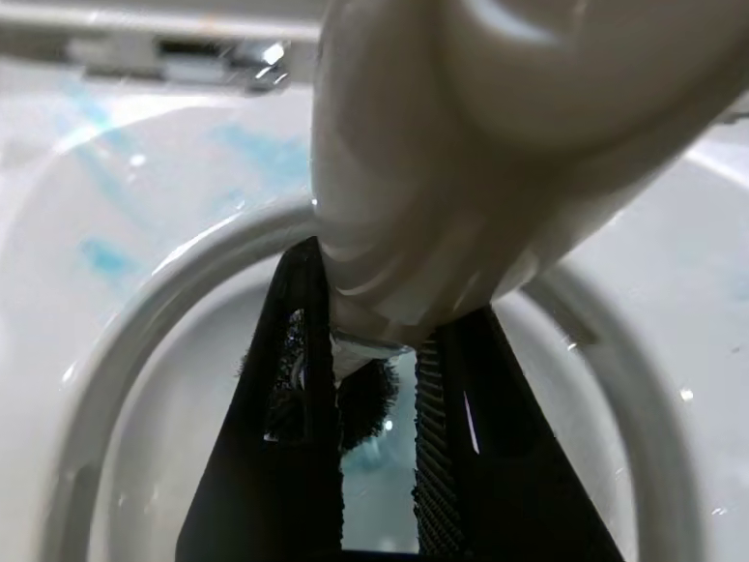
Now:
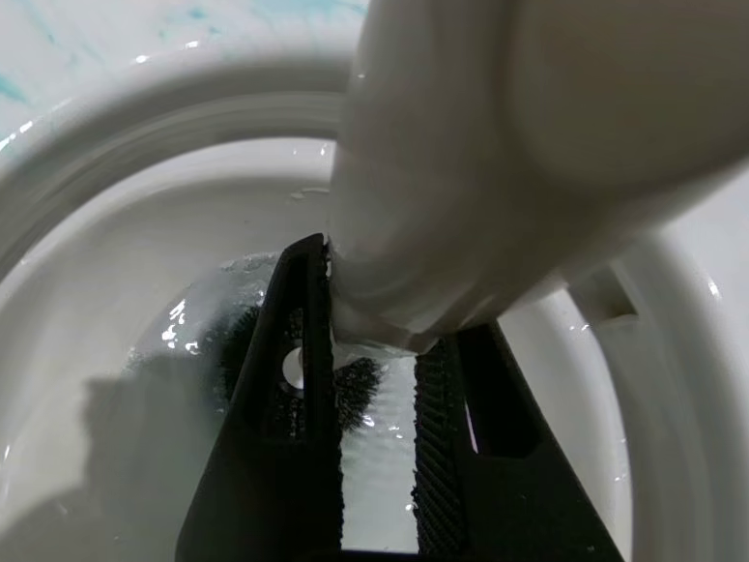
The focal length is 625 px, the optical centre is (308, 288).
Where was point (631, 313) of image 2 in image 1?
[597, 342]
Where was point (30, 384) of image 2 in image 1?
[165, 441]
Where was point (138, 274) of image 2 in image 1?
[229, 354]
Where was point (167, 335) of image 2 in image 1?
hidden
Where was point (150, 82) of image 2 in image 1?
[210, 242]
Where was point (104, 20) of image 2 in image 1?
[178, 210]
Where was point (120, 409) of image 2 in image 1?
hidden
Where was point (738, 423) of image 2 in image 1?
[676, 418]
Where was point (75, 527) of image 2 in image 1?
hidden
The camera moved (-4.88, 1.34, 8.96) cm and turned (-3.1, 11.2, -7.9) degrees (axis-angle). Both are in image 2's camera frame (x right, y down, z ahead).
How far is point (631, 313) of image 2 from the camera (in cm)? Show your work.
Match in image 1: (597, 342)
Lens distortion: small
Without the rotation = (597, 342) rotated by (3.1, -11.2, 7.9) degrees = (452, 334)
Disparity in x = 452 - 631 = -179 px
Pixels from centre = 452 - 308 = 144 px
Depth = (focal length * move right - pixels from centre * move ahead) / disparity = (625 * (-4.88) - 144 * 8.96) / (-179) = (-3050 - 1290.24) / (-179) = -4340.24 / (-179) = 24.2 cm
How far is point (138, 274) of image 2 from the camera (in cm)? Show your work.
Match in image 1: (229, 354)
Lens distortion: small
Without the rotation = (229, 354) rotated by (3.1, -11.2, 7.9) degrees = (94, 302)
Disparity in x = 94 - 138 = -44 px
Pixels from centre = 94 - 308 = -214 px
Depth = (focal length * move right - pixels from centre * move ahead) / disparity = (625 * (-4.88) - (-214) * 8.96) / (-44) = (-3050 - (-1917.44)) / (-44) = -1132.56 / (-44) = 25.7 cm
